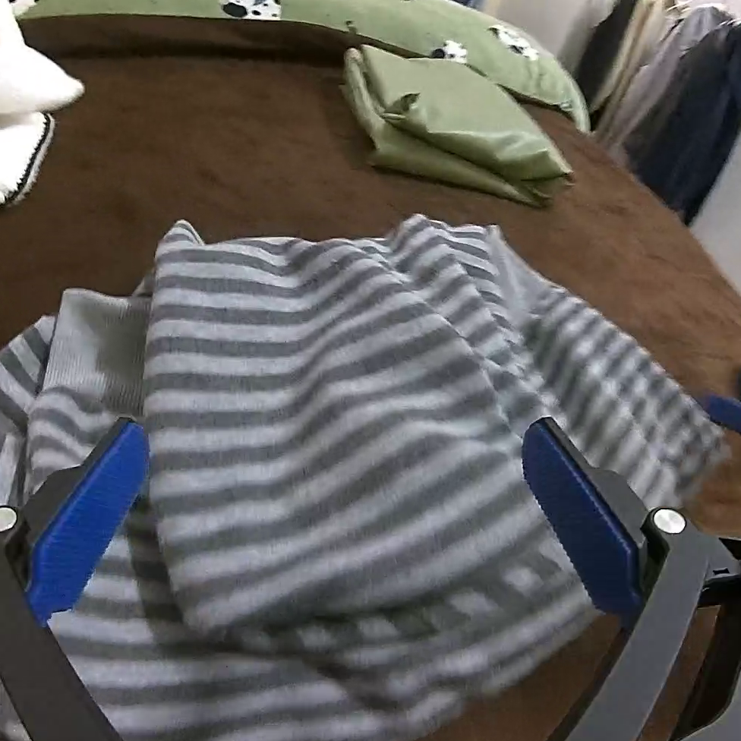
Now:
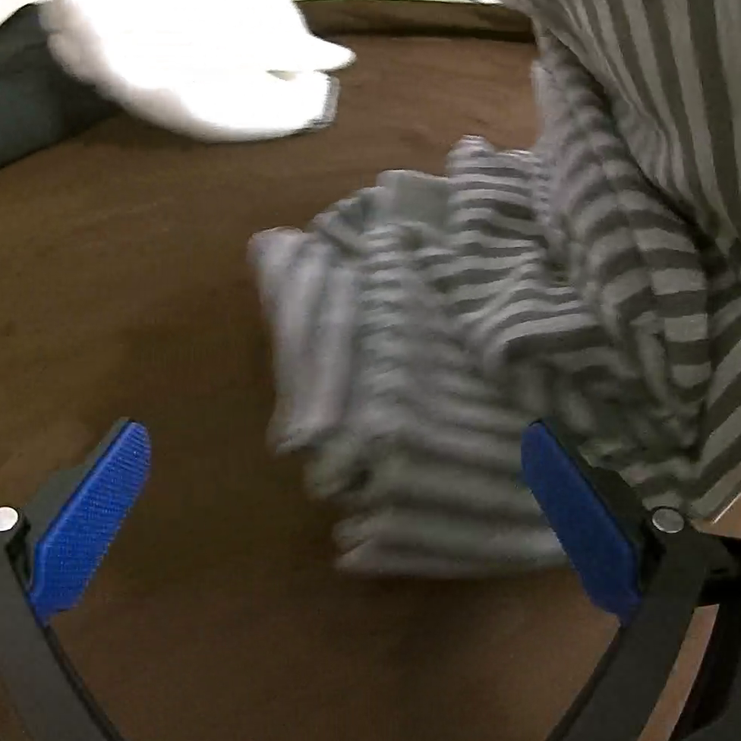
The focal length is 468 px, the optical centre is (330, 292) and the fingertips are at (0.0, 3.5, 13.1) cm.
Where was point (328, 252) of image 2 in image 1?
out of view
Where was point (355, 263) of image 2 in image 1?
[25, 447]
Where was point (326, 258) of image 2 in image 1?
out of view
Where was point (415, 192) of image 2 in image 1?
[97, 326]
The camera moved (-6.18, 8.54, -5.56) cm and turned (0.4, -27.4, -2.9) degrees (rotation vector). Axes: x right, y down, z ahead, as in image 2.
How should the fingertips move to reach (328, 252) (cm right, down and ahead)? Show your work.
Same point in image 1: out of view, so can't triangulate
Depth by eye ≈ 26.2 cm
Right of the camera = (x − centre x) × depth ÷ focal length = (328 − 330) × 26.2 ÷ 468 = -0.1 cm
Down from the camera = (y − centre y) × depth ÷ focal length = (252 − 292) × 26.2 ÷ 468 = -2.2 cm
Offset = (right, down, depth) − fingertips = (-0.1, -2.2, 26.2) − (0.0, 3.5, 13.1) = (-0.1, -5.7, 13.1) cm
Between the fingers? no
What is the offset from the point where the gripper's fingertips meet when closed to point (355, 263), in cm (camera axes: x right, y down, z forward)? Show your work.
Same point in image 1: (25, 447)
Lens distortion: too large to triangulate
Depth by eye ≈ 25.3 cm
Right of the camera = (x − centre x) × depth ÷ focal length = (355 − 330) × 25.3 ÷ 468 = 1.4 cm
Down from the camera = (y − centre y) × depth ÷ focal length = (263 − 292) × 25.3 ÷ 468 = -1.6 cm
Offset = (right, down, depth) − fingertips = (1.4, -1.6, 25.3) − (0.0, 3.5, 13.1) = (1.4, -5.1, 12.2) cm
Between the fingers? no
